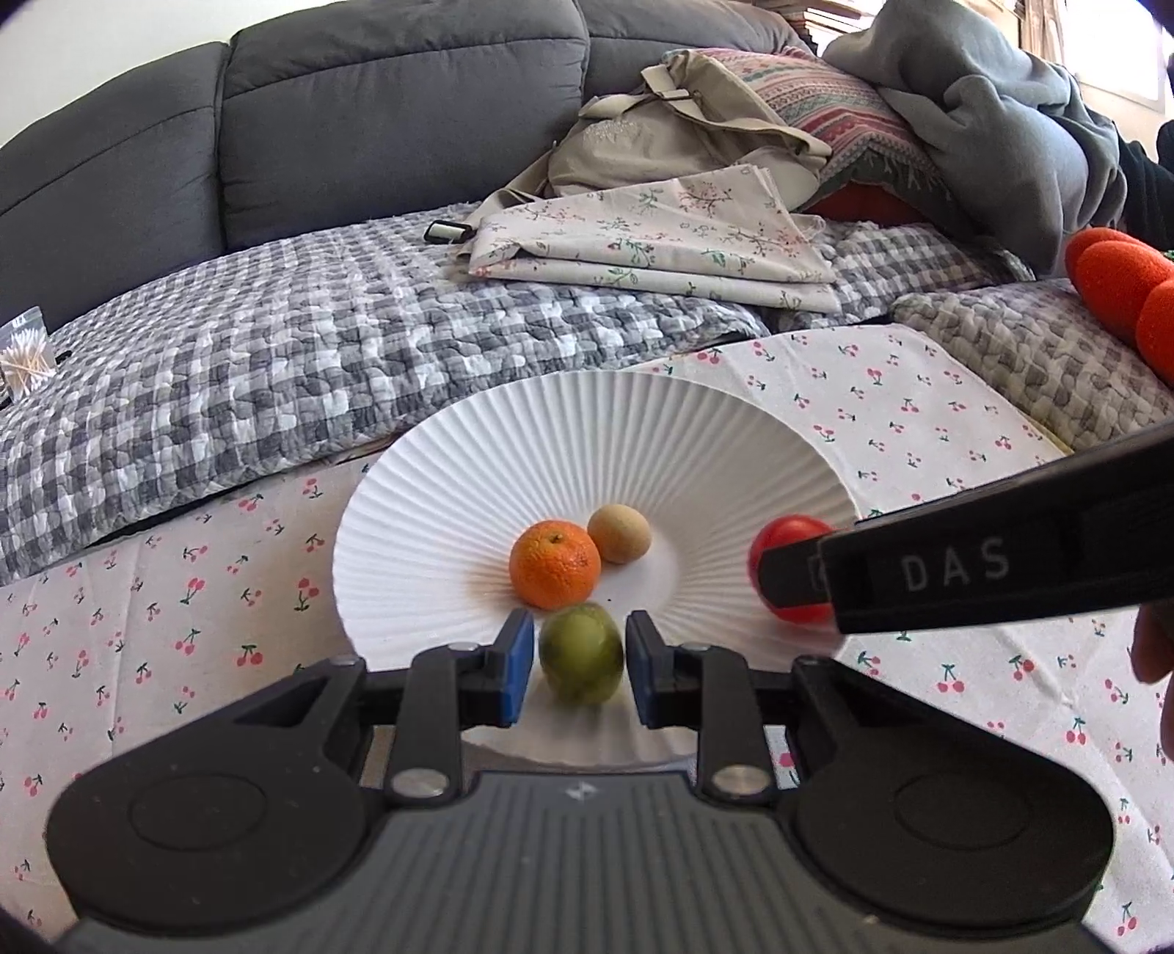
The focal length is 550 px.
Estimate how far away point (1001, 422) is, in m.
0.311
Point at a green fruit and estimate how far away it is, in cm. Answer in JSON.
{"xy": [580, 653], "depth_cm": 13.8}
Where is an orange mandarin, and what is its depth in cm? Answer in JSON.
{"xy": [555, 563], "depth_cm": 20.8}
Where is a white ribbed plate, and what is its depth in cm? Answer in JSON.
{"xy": [515, 455], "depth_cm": 27.0}
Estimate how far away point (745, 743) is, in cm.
6.9
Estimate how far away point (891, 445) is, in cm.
30.5
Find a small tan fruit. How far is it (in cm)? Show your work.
Position in the image: (618, 533)
Edges: (606, 504), (635, 561)
Span in pixels = √((635 - 606)² + (561 - 504)²) = 64 px
Actual span ≈ 2.7 cm
Depth = focal length × actual span / span in pixels = 550 × 2.7 / 64 = 23.2 cm
